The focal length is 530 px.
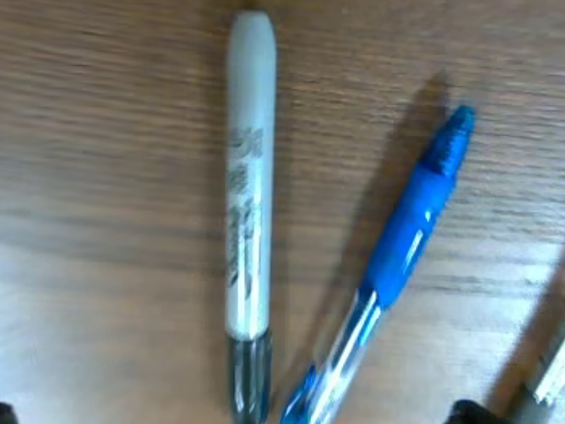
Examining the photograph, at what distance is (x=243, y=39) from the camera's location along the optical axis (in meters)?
0.11

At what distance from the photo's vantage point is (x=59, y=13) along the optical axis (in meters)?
0.12

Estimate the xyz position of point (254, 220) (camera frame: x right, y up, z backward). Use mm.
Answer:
(-7, -2, -133)

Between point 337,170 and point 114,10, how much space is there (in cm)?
6.6

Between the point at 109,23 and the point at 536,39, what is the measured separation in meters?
0.10

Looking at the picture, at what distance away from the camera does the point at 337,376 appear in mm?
166

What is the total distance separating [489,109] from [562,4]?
0.086 ft

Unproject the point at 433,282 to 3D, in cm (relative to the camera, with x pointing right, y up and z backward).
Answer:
(4.4, -2.1, -15.8)

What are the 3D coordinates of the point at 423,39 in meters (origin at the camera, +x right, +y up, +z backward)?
(0.032, 0.039, -0.126)

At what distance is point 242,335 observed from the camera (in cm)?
14.8

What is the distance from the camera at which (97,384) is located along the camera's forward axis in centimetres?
16.9

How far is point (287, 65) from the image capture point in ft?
0.41

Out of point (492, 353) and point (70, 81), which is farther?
point (492, 353)

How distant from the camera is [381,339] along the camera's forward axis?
0.17 meters

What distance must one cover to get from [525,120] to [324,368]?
0.09 meters

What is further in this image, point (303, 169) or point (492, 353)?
point (492, 353)

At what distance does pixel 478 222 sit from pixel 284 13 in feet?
0.25

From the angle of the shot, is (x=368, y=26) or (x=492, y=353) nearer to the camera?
(x=368, y=26)

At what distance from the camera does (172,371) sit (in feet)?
0.55

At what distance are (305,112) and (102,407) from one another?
12.2cm

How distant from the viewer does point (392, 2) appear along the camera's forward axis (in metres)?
0.12
